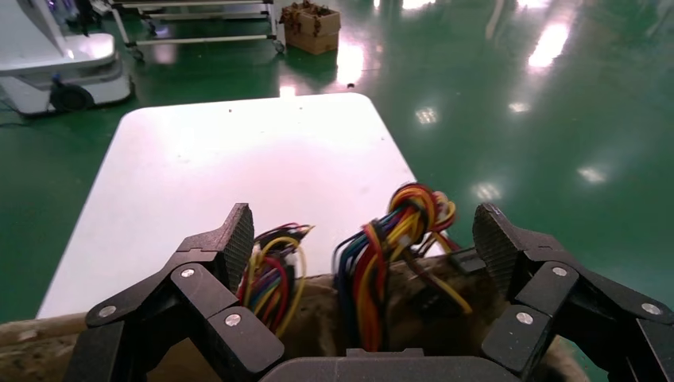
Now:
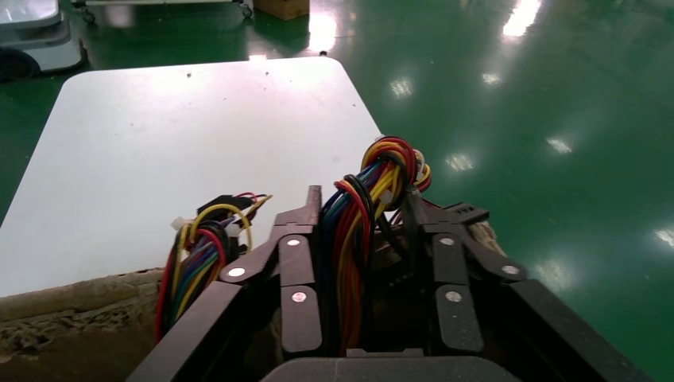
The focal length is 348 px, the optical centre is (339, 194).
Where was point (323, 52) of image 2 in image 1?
[350, 85]
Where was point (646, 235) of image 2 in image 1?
out of view
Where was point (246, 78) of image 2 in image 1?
[281, 113]
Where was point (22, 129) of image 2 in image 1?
[75, 156]
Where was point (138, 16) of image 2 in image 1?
[180, 53]
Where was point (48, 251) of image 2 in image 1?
[106, 270]
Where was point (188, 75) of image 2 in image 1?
[229, 111]
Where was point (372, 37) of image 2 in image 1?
[398, 69]
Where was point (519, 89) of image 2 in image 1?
[547, 119]
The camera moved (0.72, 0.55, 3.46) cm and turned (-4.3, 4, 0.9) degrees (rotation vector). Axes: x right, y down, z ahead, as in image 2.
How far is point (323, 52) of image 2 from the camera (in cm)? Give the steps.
In image 1: (350, 85)
Lens distortion: small
With the camera's turn undone = (350, 85) rotated by (4.3, -4, -0.9) degrees = (324, 56)
Disparity in y = 56 - 52 = 4 px, too small to triangulate
Estimated depth ≈ 222.0 cm
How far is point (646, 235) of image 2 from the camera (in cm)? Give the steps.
In image 1: out of view, so can't triangulate
Estimated depth ≈ 141.5 cm
